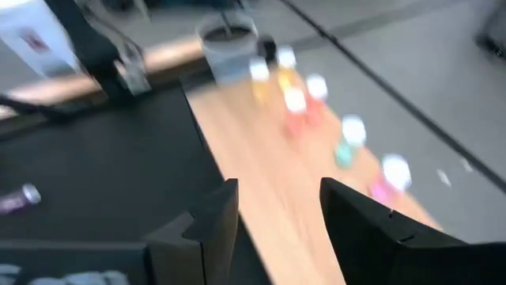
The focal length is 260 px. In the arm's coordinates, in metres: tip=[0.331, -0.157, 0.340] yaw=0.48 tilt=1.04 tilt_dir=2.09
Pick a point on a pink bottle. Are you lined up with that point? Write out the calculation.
Pink bottle: pixel (382, 189)
Spot straight below the gripper: below the picture
Error right in the picture ~ 0.137 m
Error up in the picture ~ 0.103 m
Picture right, in the arm's axes = (cos(yaw), sin(yaw)) = (cos(0.48), sin(0.48)) = (0.887, 0.462)
Picture up, in the arm's axes = (-sin(yaw), cos(yaw)) = (-0.462, 0.887)
Move = error right * picture right + error up * picture up = 0.137 * (0.887, 0.462) + 0.103 * (-0.462, 0.887) = (0.074, 0.155) m
New position = tip + move = (0.331, -0.157) + (0.074, 0.155) = (0.405, -0.002) m
Distance to move = sqrt(0.074**2 + 0.155**2) = 0.172 m
Lined up (within 0.02 m)? 0.172 >= 0.02, so no
